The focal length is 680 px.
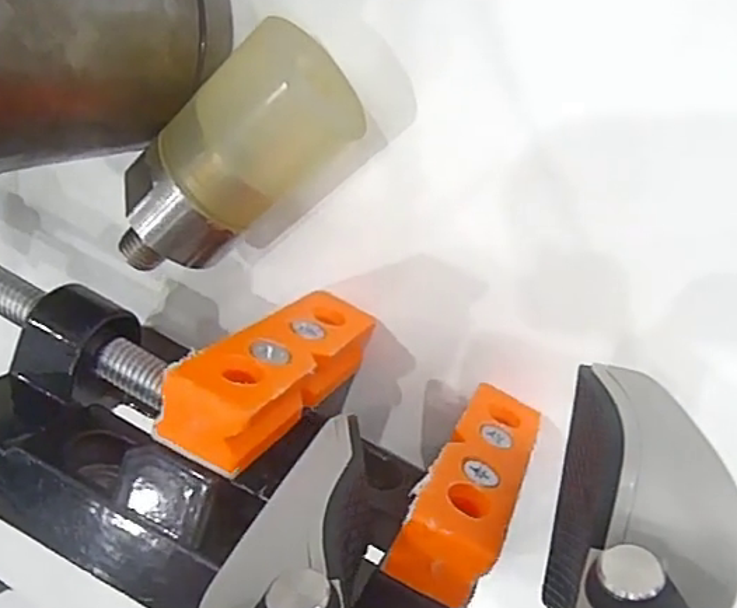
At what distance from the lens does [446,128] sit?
13.8 centimetres

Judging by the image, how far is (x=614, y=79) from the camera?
4.82 inches

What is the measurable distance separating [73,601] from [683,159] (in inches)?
9.07

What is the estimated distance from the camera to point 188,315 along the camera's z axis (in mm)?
179

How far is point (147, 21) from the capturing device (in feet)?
0.430

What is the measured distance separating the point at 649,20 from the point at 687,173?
28 mm

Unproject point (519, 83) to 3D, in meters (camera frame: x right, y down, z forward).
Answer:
(0.029, -0.040, 0.129)

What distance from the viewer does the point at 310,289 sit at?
162mm

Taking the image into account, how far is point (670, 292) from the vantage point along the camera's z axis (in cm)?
12.9

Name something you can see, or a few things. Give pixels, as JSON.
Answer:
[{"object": "black-and-orange vise", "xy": [136, 485]}]

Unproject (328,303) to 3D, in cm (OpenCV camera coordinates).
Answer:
(-0.8, 0.2, 15.8)

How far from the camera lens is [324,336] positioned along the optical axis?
5.77 inches

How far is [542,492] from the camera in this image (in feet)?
0.505
